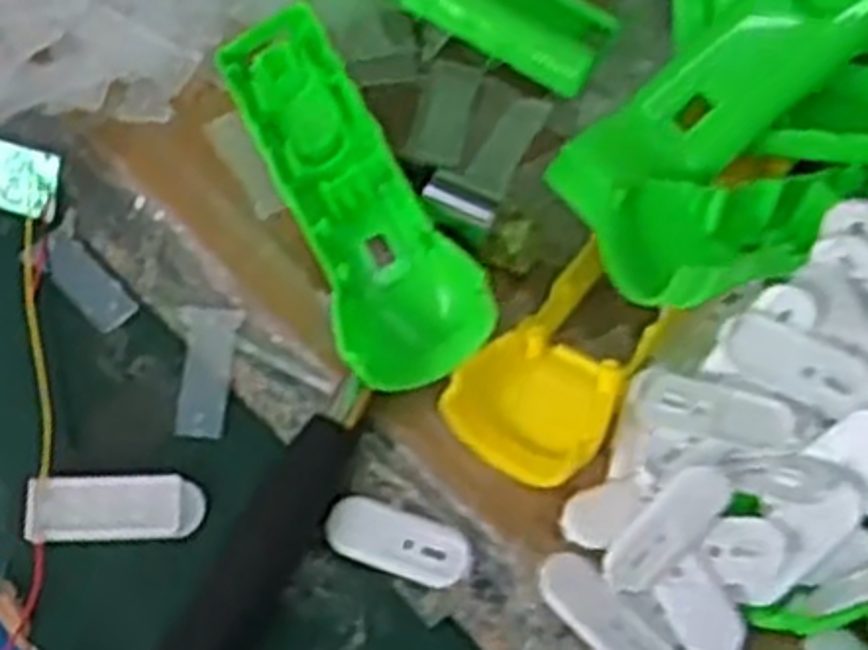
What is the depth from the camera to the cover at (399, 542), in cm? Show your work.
Opposite edges: (326, 517), (470, 568)
True size across the view ≈ 5.0 cm
Size in pixels = √((470 − 326)² + (568 − 517)²) = 153 px
Focal length ≈ 1340 px
Depth = focal length × true size / size in pixels = 1340 × 5.0 / 153 = 43.8 cm
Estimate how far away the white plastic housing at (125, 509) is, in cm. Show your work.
Opposite edges: (24, 510), (206, 506)
True size across the view ≈ 6.1 cm
Size in pixels = √((206 − 24)² + (510 − 506)²) = 182 px
Depth = focal length × true size / size in pixels = 1340 × 6.1 / 182 = 44.9 cm
